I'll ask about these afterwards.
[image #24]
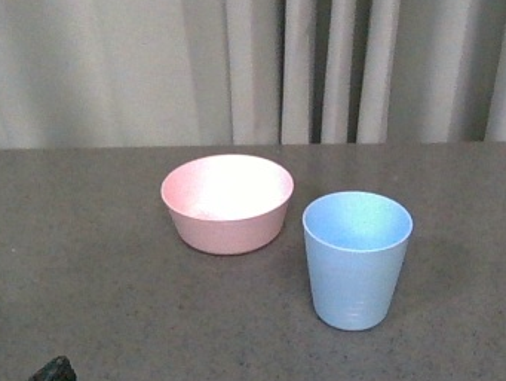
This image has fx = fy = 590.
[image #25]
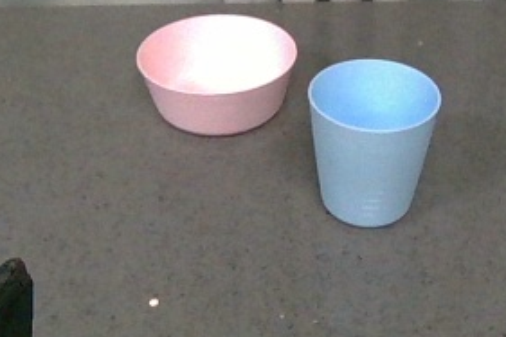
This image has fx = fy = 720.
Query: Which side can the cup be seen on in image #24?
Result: Right.
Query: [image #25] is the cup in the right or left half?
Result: Right.
